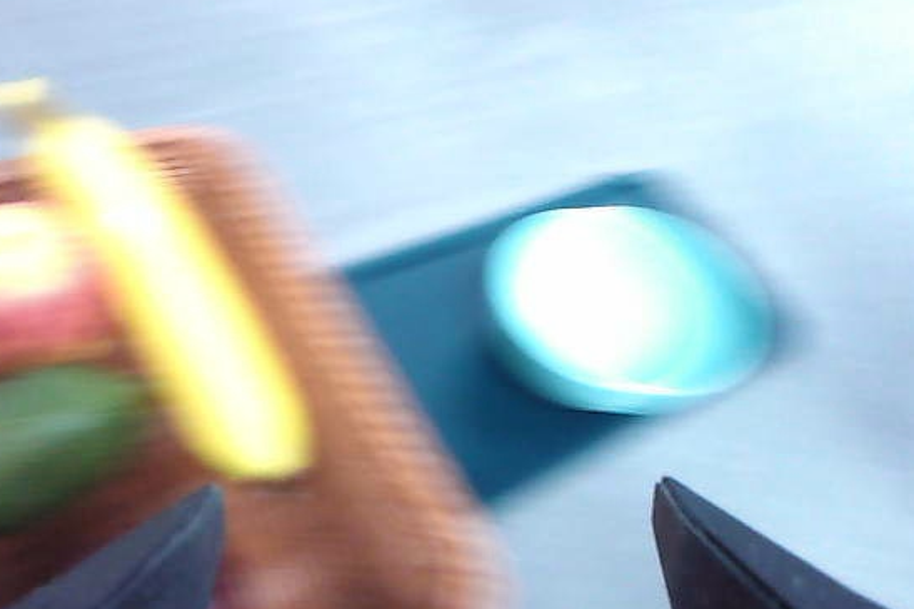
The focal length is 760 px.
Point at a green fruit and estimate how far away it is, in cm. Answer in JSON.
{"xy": [19, 447], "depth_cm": 27.6}
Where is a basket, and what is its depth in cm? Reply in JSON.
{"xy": [381, 473], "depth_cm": 30.7}
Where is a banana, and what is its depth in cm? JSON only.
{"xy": [169, 304], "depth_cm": 33.2}
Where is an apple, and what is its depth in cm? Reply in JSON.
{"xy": [5, 279], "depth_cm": 29.8}
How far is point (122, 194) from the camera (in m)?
0.337
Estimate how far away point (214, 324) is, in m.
0.334
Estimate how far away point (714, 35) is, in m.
0.679
